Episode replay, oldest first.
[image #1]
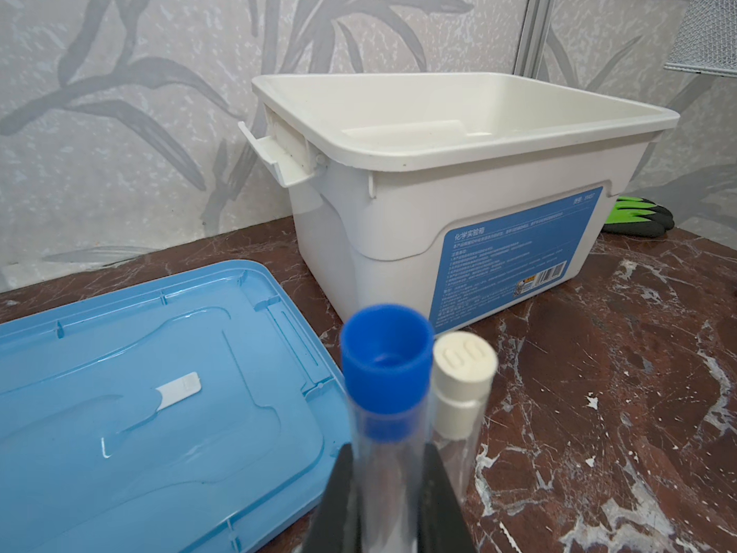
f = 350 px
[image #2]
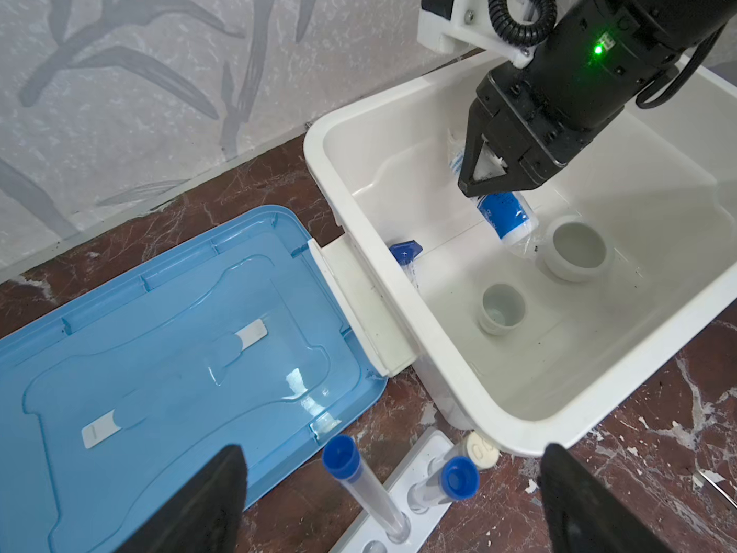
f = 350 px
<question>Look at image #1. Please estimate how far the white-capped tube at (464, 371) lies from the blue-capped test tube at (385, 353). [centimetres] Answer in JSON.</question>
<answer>{"estimate_cm": 2.3}</answer>
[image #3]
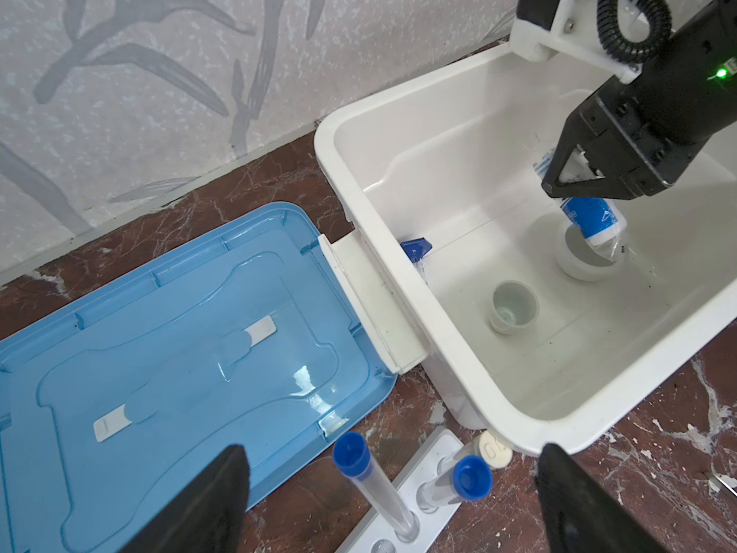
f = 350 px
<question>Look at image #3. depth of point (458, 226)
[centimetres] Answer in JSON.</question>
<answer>{"estimate_cm": 40.3}</answer>
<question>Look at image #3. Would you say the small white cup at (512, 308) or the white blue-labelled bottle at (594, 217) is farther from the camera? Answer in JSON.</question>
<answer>{"estimate": "small white cup"}</answer>
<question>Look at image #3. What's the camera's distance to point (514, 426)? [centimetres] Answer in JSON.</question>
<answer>{"estimate_cm": 15.2}</answer>
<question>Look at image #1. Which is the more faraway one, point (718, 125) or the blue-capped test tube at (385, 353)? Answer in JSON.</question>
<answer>{"estimate": "point (718, 125)"}</answer>
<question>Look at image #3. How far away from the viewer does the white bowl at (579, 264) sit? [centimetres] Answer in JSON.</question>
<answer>{"estimate_cm": 33.5}</answer>
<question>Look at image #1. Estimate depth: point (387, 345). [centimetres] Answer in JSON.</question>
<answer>{"estimate_cm": 6.6}</answer>
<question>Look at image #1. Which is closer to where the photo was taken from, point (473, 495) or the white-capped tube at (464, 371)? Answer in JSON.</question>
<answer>{"estimate": "white-capped tube at (464, 371)"}</answer>
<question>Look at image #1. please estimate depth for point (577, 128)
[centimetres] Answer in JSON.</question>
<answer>{"estimate_cm": 22.5}</answer>
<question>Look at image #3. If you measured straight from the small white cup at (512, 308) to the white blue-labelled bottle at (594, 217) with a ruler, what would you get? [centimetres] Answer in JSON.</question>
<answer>{"estimate_cm": 10.3}</answer>
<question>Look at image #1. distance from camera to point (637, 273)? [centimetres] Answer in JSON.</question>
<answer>{"estimate_cm": 40.4}</answer>
